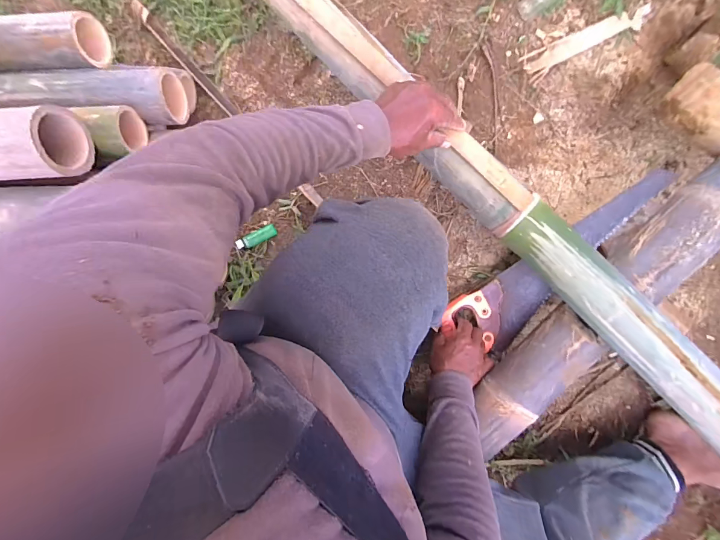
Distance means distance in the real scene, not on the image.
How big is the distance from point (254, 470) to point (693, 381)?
57.8 cm

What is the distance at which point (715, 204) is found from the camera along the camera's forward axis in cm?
51.5

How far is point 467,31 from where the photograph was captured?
0.676 metres

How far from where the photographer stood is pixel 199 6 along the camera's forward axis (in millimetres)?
719

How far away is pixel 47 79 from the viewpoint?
22.71 inches

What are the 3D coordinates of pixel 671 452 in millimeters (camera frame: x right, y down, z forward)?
(587, 345, 667)

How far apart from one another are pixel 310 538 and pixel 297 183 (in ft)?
1.007

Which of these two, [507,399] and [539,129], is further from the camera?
[539,129]

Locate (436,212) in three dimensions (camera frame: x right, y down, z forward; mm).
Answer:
(148, -112, 693)

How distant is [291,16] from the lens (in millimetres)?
554

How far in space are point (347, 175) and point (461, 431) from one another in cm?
49.1

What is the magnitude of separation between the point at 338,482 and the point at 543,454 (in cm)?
66.1

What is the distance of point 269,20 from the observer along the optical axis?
2.330ft

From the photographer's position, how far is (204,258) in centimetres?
22.2

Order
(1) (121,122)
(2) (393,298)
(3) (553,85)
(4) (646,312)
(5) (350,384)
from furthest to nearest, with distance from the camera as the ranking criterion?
(3) (553,85) > (1) (121,122) > (4) (646,312) > (5) (350,384) > (2) (393,298)

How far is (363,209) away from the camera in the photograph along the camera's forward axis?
31.2cm

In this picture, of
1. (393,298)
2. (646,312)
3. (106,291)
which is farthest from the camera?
(646,312)

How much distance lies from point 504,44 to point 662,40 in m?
0.294

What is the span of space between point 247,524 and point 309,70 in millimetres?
754

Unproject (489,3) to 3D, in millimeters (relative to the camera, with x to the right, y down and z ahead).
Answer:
(246, -503, 672)

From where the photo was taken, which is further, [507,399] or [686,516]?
[686,516]

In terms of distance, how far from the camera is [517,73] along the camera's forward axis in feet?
2.214

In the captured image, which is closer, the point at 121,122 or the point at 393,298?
the point at 393,298
